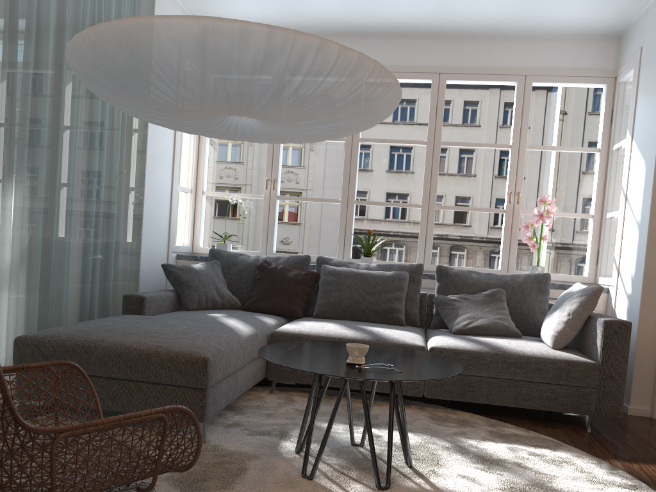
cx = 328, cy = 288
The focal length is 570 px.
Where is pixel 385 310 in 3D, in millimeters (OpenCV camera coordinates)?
(402, 153, 3977)

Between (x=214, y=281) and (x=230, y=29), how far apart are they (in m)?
2.46

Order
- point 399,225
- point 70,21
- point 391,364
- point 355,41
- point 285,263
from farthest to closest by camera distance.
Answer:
1. point 399,225
2. point 355,41
3. point 285,263
4. point 70,21
5. point 391,364

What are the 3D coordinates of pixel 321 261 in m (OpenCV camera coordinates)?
(-0.05, -0.21, 4.35)

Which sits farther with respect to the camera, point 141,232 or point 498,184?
point 498,184

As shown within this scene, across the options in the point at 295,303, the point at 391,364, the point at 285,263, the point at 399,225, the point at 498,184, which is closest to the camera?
the point at 391,364

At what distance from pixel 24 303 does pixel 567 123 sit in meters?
54.9

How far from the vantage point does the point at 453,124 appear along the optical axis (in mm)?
57169

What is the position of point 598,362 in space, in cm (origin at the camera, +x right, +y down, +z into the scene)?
(153, 42, 320)

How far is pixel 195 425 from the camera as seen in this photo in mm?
1594

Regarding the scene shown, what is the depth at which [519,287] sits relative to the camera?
4055 mm

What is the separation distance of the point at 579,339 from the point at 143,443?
265cm

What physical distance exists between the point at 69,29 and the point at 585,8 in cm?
345

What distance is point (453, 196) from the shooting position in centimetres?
5744

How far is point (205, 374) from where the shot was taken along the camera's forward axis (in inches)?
98.7

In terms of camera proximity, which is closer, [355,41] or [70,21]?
[70,21]

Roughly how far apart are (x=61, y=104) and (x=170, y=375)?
1.73 meters

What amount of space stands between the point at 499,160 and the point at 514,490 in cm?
5721

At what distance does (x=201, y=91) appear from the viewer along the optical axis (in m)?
2.15

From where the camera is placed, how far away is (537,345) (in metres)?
3.46

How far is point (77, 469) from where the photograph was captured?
136 cm

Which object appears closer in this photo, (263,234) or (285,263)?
(285,263)

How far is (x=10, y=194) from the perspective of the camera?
111 inches
